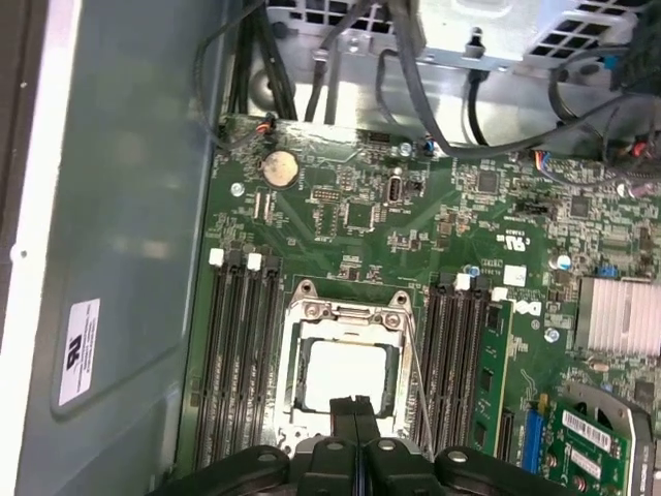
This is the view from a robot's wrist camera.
**Which one is deeper in the image, point x=466, y=62 or point x=286, y=297? Use a full sentence.**
Seen from the camera, of point x=286, y=297 and point x=466, y=62 the further one is point x=286, y=297.

**Please compare point x=450, y=59 and point x=40, y=111 and say which is nearer to the camera. Use a full sentence.**
Comparing how far point x=450, y=59 and point x=40, y=111 are from the camera, the nearer is point x=40, y=111.

**For this image, determine the depth of point x=293, y=75. Measure in cm. Use a full sentence.**
Point x=293, y=75 appears at a camera distance of 25.6 cm.

**Can you tell how far the cpu at x=346, y=375 is from the camera, in cm? Use a full sentence.**
The cpu at x=346, y=375 lies at roughly 22.9 cm from the camera.

**Estimate the distance that separates the cpu at x=346, y=375 and point x=308, y=73. Measure in cm. Use a full sentence.**
The cpu at x=346, y=375 and point x=308, y=73 sit about 18.5 cm from each other.

**In this photo, does point x=308, y=73 lie less than 14 cm from the point the shot was taken from?**
nope

